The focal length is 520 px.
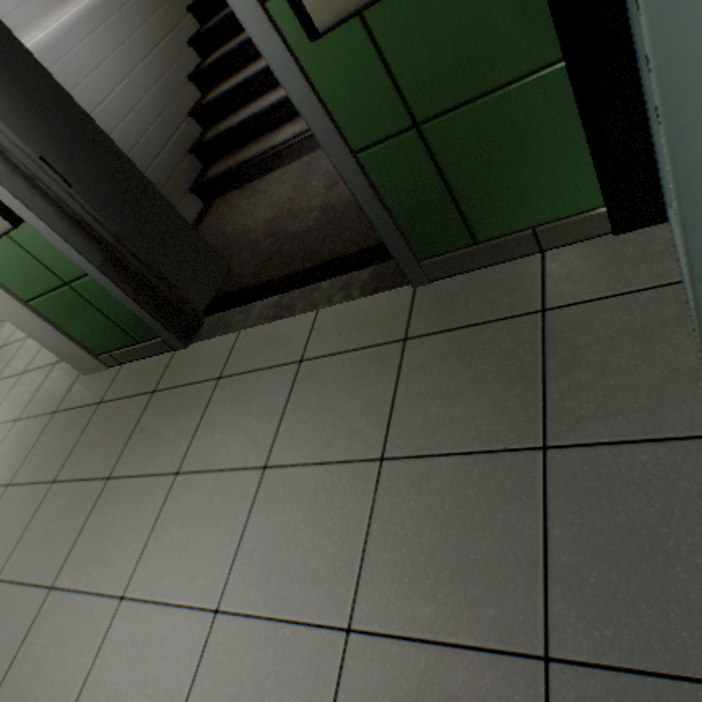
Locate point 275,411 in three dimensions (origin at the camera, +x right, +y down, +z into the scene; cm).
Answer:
(-31, 25, 210)

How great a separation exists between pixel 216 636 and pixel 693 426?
1433mm

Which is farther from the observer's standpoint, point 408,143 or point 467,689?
point 408,143

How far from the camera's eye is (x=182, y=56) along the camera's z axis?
4.39 m

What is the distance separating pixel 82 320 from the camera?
291 cm

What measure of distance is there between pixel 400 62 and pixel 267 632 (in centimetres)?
167

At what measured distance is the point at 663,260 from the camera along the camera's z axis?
1580 mm

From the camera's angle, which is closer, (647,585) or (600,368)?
(647,585)

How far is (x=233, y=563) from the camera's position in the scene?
1.72m

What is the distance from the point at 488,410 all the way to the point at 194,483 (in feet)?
4.00

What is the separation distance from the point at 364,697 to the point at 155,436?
1613 millimetres

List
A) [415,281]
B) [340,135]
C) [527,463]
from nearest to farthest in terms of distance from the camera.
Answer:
[527,463] < [340,135] < [415,281]

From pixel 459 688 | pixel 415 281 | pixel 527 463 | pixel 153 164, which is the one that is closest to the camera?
pixel 459 688

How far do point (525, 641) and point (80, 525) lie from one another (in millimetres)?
2002

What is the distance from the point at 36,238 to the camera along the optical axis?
2418mm

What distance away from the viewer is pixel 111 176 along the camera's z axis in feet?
8.52

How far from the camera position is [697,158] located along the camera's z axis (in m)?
0.77

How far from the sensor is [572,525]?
1246mm

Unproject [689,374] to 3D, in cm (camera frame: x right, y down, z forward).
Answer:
(85, 6, 133)

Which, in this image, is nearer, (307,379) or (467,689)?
(467,689)

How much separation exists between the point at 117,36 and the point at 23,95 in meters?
1.98

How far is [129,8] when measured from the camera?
13.0 ft

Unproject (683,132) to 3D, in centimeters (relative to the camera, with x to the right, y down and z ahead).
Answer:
(46, -31, 74)
